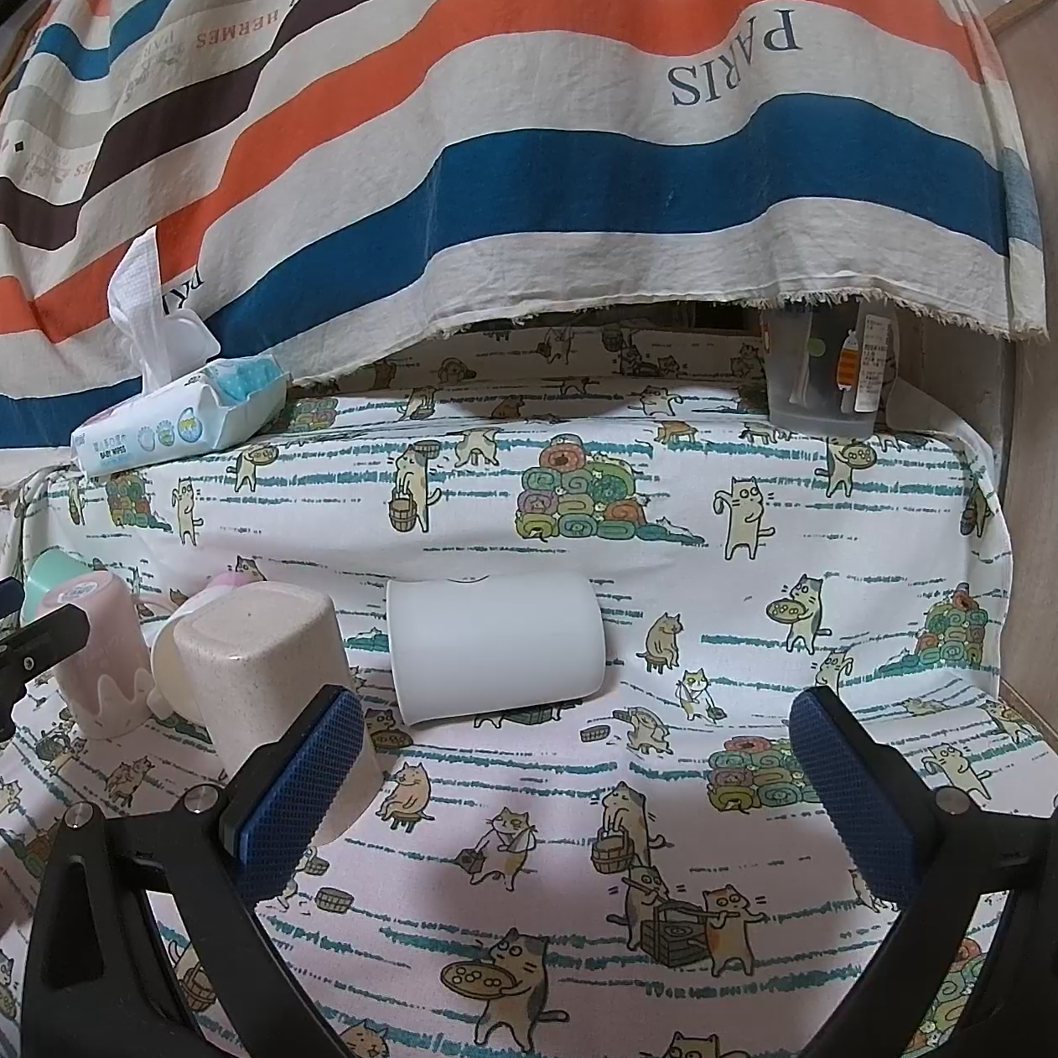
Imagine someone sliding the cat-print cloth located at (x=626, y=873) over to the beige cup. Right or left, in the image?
left

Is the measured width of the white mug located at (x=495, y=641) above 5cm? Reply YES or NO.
YES

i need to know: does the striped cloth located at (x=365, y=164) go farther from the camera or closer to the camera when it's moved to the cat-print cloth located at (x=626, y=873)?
closer

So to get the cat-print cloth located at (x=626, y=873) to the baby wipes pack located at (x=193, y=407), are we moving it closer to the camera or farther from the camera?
farther

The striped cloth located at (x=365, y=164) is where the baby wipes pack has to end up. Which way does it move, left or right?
right

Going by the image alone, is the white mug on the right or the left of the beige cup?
right

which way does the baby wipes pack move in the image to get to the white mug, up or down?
down

